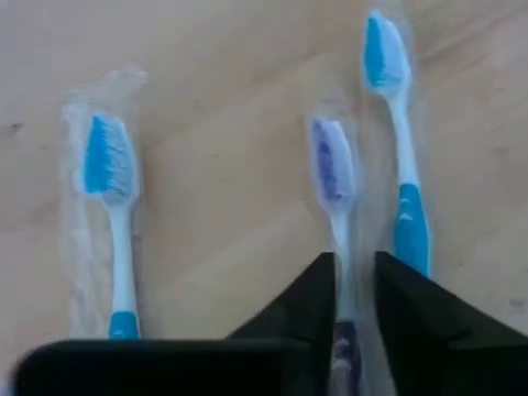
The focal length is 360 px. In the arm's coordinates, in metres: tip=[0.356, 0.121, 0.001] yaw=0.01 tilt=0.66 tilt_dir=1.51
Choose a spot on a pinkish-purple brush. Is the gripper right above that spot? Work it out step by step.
Pinkish-purple brush: pixel (333, 175)
Spot straight below the gripper: (347, 267)
Error right in the picture ≈ -0.004 m
Error up in the picture ≈ 0.031 m
Picture right, in the arm's axes = (cos(yaw), sin(yaw)) = (cos(0.01), sin(0.01)) = (1.000, 0.010)
Picture up, in the arm's axes = (-sin(yaw), cos(yaw)) = (-0.010, 1.000)
Move = error right * picture right + error up * picture up = -0.004 * (1.000, 0.010) + 0.031 * (-0.010, 1.000) = (-0.004, 0.031) m
Target = tip + move = (0.356, 0.121) + (-0.004, 0.031) = (0.352, 0.152) m
Distance to move = sqrt((-0.004)^2 + 0.031^2) = 0.031 m
Lined up (within 0.02 m)? 0.031 >= 0.02, so no
